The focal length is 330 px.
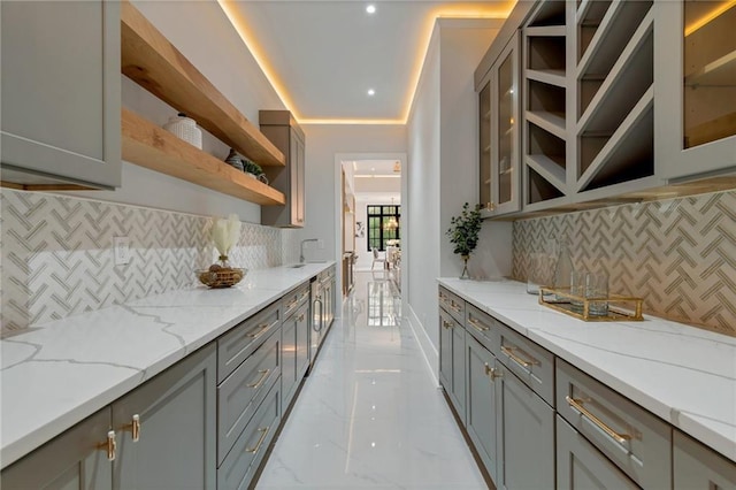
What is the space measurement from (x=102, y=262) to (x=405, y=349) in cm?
295

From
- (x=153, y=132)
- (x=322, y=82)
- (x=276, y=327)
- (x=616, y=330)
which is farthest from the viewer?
(x=322, y=82)

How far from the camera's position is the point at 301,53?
332 centimetres

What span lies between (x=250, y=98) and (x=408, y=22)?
1.65m

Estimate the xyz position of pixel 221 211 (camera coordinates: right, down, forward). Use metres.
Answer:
(-1.17, -0.27, 2.68)

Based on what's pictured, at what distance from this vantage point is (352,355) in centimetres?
349

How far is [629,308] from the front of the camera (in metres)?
1.47

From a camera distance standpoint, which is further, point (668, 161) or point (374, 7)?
point (374, 7)

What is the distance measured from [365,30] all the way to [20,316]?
3027 millimetres

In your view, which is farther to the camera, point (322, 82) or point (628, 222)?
point (322, 82)

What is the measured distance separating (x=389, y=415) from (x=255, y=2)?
3.26m

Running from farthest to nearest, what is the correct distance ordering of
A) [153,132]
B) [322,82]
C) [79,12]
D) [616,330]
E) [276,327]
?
[322,82] > [276,327] > [153,132] > [616,330] > [79,12]

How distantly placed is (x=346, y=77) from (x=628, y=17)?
3.03 meters

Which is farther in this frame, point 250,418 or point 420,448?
point 420,448

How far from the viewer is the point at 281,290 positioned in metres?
2.04

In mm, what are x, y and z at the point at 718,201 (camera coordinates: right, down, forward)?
(1199, -148, 1146)

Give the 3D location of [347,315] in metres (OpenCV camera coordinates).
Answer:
(-0.32, 1.12, 5.31)

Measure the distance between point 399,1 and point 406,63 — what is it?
0.92 metres

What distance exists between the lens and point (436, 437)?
207 centimetres

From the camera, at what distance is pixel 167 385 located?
90cm

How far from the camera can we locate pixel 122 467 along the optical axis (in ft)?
2.47

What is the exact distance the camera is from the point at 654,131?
40.7 inches

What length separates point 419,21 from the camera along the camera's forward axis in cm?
286
